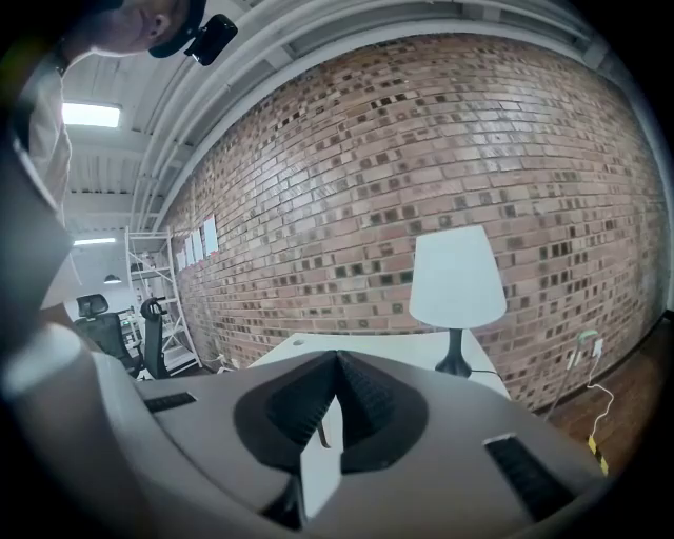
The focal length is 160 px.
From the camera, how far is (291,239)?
73.4 cm

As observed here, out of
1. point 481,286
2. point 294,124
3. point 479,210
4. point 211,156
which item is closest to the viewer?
point 481,286

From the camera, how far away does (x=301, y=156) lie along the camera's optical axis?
0.660m

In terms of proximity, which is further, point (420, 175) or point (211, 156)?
point (211, 156)

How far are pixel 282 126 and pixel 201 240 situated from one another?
108.0 cm

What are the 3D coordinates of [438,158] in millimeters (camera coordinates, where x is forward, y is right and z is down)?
(454, 373, -402)

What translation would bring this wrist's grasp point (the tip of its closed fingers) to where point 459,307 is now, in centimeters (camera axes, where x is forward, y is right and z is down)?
(11.3, 21.0, 1.3)

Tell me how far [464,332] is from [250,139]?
1.496m

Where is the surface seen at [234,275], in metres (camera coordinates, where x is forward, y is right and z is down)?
(0.938, -0.674, 0.048)

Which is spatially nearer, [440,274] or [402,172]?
[440,274]

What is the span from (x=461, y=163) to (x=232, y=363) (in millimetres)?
2008

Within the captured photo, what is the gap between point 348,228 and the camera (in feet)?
2.048

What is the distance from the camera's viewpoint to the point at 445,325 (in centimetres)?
22.6

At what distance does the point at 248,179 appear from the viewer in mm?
807

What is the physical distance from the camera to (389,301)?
59.4 centimetres

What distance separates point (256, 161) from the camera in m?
0.770

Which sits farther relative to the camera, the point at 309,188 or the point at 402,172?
the point at 309,188

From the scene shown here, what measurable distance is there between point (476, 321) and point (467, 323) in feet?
0.055

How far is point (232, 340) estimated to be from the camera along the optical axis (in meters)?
1.074

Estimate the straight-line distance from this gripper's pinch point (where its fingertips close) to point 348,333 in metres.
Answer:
0.620

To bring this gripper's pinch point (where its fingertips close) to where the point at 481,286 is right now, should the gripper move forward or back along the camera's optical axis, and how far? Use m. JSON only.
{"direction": "forward", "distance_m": 0.106}

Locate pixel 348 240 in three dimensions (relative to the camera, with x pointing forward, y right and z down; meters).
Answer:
(0.630, 0.045, -0.111)

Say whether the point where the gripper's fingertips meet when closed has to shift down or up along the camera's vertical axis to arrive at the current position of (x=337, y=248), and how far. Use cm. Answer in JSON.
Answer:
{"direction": "up", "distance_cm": 13.2}

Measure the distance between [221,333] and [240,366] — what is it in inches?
13.00

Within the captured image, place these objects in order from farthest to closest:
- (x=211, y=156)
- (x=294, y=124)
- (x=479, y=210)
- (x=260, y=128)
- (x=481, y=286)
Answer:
(x=211, y=156) → (x=260, y=128) → (x=294, y=124) → (x=479, y=210) → (x=481, y=286)

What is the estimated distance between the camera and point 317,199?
0.659m

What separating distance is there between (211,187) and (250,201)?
22.43 inches
